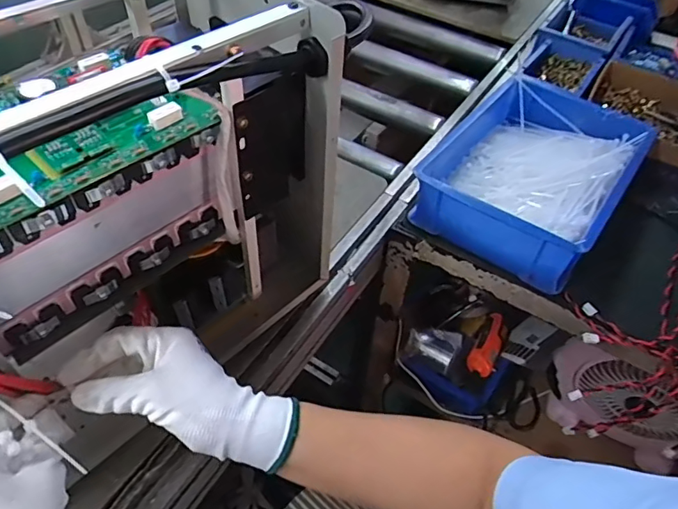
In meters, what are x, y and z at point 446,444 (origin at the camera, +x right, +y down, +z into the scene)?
(0.080, 0.142, 0.372)

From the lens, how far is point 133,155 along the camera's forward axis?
32.4 centimetres

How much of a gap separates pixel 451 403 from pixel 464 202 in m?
0.448

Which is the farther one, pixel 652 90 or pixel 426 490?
pixel 652 90

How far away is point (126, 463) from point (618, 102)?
88.1 cm

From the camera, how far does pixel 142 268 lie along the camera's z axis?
1.279 feet

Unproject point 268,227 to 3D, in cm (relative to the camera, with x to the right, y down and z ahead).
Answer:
(-7.6, -2.9, 54.0)

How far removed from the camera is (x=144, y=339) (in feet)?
1.173

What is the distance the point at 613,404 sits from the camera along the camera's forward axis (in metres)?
0.810

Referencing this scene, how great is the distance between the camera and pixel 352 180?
0.708 m

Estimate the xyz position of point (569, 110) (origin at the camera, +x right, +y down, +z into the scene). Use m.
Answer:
(0.328, -0.204, 0.710)

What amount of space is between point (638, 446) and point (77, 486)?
84.8 cm

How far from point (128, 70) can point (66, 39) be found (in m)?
0.703

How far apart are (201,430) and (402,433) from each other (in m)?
0.144

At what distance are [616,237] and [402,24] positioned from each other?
2.359ft

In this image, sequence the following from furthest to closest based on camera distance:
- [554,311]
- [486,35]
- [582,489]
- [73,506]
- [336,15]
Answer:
1. [486,35]
2. [554,311]
3. [73,506]
4. [336,15]
5. [582,489]

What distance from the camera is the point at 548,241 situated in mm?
522

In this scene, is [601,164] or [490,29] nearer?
[601,164]

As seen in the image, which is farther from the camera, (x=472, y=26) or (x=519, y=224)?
(x=472, y=26)

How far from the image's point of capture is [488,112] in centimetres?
71.2

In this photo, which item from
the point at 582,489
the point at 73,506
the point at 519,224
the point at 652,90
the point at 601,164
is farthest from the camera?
the point at 652,90

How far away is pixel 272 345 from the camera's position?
529 mm

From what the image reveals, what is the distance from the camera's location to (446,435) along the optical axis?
1.242ft
